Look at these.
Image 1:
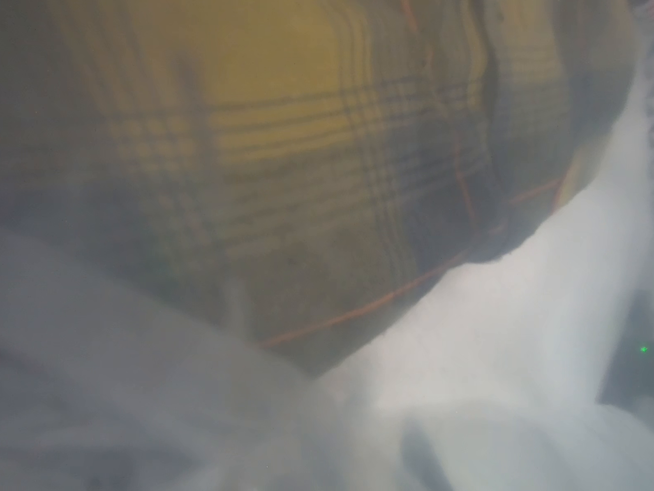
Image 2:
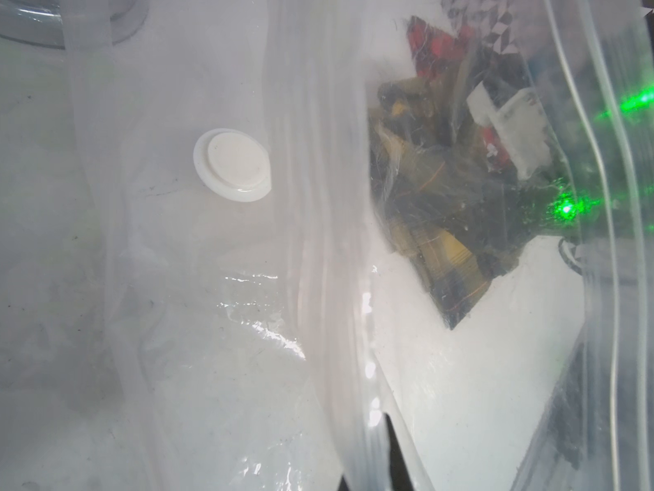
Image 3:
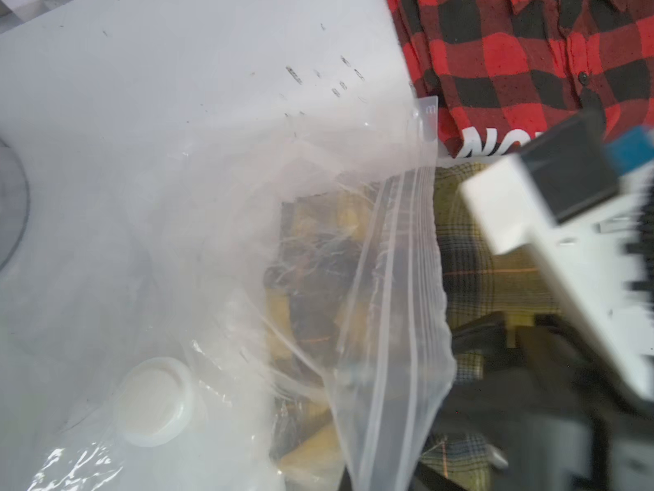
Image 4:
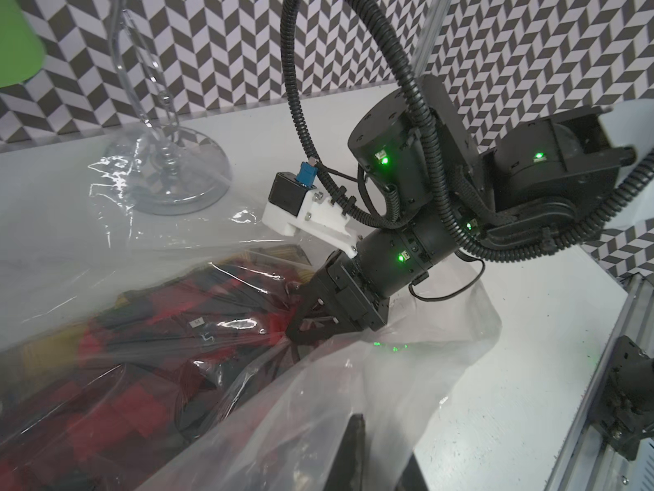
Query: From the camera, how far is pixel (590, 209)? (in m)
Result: ~0.160 m
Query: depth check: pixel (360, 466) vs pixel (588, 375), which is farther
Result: pixel (588, 375)
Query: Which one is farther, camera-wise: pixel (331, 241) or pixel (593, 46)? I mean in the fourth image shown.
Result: pixel (593, 46)
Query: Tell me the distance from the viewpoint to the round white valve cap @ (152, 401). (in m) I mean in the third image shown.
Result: ~0.206 m
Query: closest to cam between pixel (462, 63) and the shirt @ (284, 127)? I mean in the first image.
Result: the shirt @ (284, 127)
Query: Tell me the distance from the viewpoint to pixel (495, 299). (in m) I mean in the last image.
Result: ~0.425 m
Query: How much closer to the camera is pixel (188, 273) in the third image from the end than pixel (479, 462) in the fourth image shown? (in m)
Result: 0.089 m
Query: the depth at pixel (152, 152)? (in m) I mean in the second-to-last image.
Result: ~0.247 m
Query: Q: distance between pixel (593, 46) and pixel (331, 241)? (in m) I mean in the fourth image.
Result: ~0.654 m
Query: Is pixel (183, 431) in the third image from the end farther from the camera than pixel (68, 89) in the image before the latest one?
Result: no
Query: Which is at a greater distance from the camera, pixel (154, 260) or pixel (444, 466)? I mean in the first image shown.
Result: pixel (444, 466)
